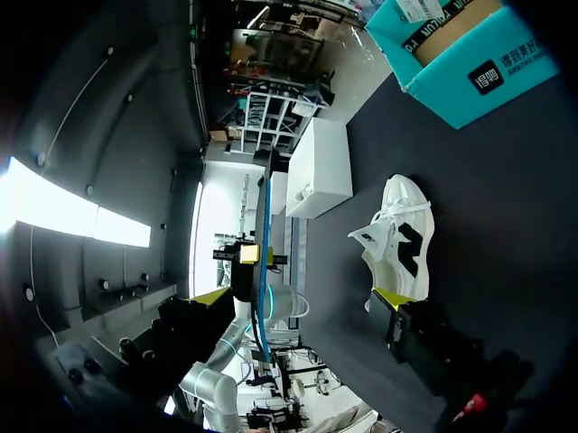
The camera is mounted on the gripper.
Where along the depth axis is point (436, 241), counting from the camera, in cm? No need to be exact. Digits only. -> 29
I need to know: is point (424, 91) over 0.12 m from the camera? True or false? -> true
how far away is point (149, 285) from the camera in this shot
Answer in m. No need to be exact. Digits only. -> 3.00
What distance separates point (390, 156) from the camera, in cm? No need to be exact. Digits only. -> 44
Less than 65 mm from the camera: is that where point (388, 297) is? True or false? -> false
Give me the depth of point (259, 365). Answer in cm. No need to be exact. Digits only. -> 408
